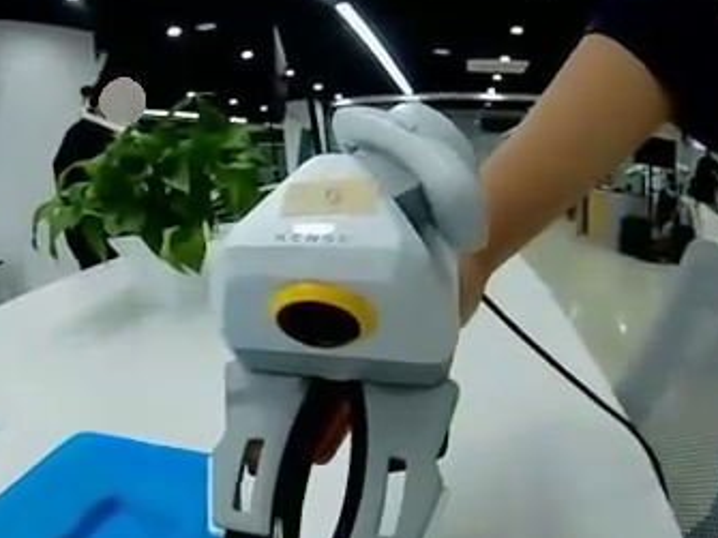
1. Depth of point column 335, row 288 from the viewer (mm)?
109
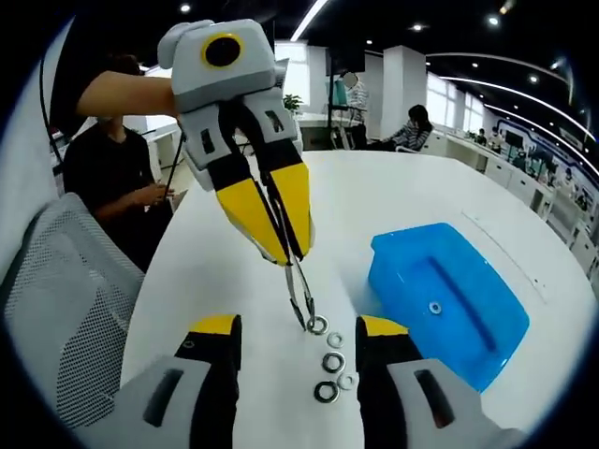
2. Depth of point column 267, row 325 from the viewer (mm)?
157
